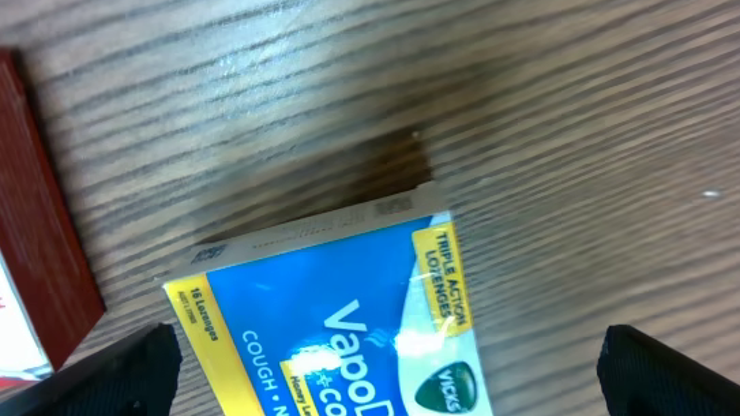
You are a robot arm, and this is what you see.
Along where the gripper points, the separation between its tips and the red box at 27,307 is 2.0 cm.
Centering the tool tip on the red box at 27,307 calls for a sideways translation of 9.4 cm left.
